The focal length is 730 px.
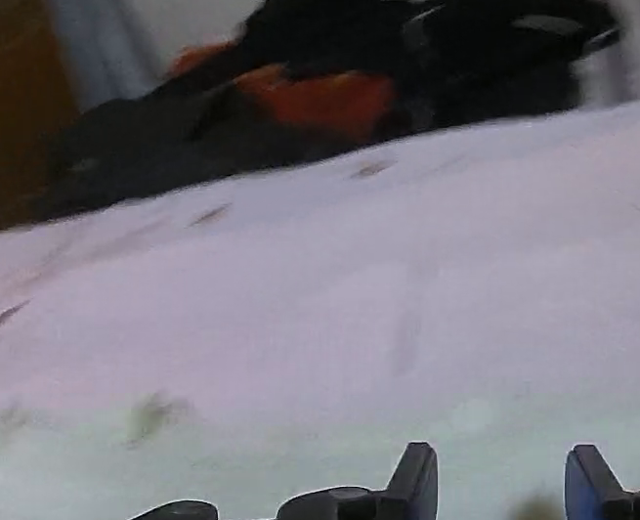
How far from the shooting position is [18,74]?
2.279 metres

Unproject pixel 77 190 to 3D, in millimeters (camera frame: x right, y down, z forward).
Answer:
(-421, -118, 1202)

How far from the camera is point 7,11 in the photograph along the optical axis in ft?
7.088

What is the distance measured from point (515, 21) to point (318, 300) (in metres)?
0.918

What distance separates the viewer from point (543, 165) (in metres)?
0.364

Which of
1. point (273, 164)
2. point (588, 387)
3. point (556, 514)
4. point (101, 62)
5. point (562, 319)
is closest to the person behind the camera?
point (556, 514)

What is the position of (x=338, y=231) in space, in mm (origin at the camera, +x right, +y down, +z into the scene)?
(10, -15, 389)

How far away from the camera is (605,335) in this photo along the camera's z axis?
10.14 inches

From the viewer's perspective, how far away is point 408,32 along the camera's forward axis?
3.945 ft

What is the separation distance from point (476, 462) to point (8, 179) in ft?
8.644

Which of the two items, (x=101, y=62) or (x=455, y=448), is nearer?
(x=455, y=448)

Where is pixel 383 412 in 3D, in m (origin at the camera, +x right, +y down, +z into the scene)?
(0.023, 0.058, 0.272)

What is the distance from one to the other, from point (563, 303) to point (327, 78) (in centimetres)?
99.0

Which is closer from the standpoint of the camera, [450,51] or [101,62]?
[450,51]

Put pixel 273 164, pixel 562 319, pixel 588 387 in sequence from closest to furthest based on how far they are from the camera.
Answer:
pixel 588 387
pixel 562 319
pixel 273 164

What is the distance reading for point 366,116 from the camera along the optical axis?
1129 millimetres

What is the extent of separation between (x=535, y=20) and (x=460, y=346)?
38.97 inches

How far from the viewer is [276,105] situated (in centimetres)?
120.8

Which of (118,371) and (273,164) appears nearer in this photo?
(118,371)

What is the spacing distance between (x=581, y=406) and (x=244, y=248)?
0.760ft

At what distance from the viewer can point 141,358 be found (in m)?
0.367

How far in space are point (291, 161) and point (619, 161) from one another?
0.793 m

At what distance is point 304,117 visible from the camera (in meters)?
1.165
